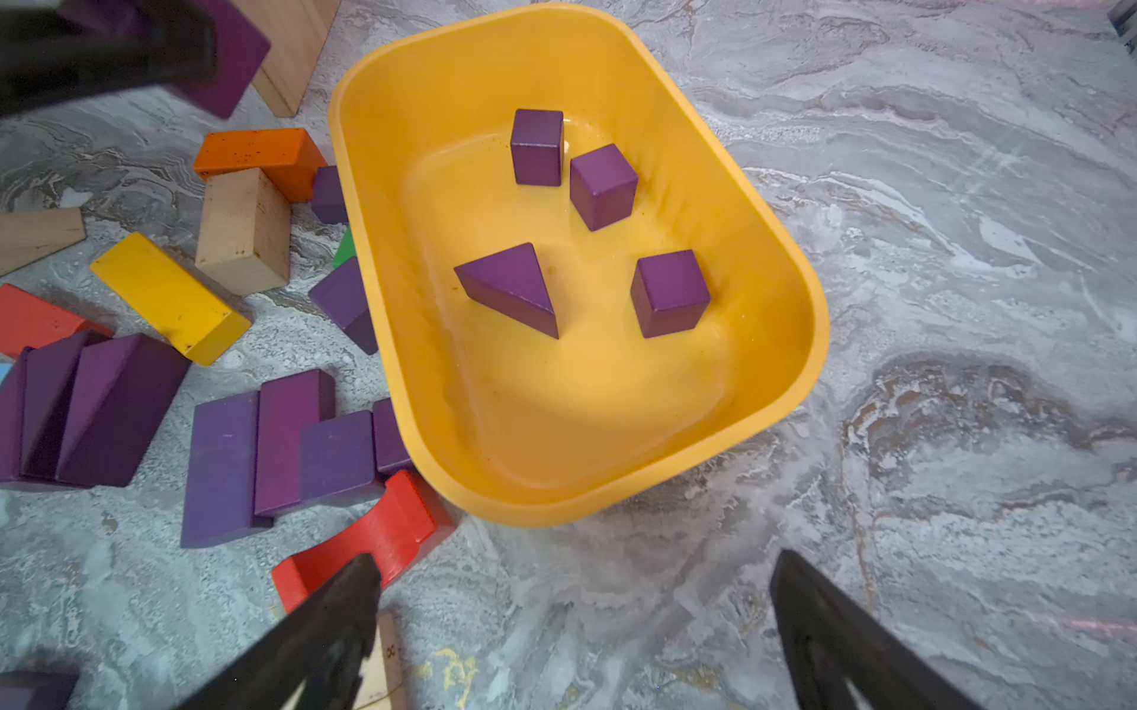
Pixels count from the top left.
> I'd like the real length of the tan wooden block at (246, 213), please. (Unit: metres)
roughly 0.067 metres
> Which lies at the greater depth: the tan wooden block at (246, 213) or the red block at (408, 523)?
the tan wooden block
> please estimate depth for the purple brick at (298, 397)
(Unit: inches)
roughly 7.6 inches
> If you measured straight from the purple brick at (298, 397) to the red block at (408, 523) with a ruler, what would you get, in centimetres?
roughly 8.7 centimetres
